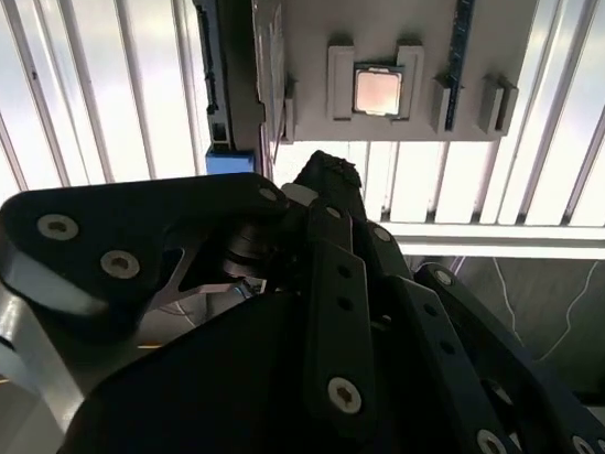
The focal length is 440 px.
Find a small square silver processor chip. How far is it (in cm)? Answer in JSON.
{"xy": [377, 84], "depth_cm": 30.7}
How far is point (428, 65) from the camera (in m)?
0.306
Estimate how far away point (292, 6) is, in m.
0.288
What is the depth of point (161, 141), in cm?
35.6
